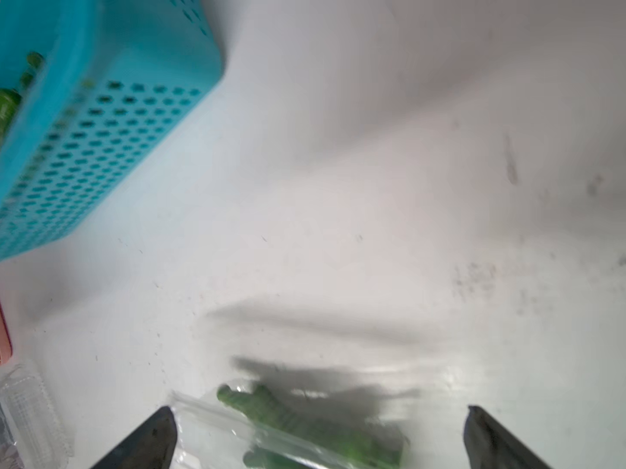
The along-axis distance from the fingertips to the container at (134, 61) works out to 9.9 cm.
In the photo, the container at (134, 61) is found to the left of the gripper.
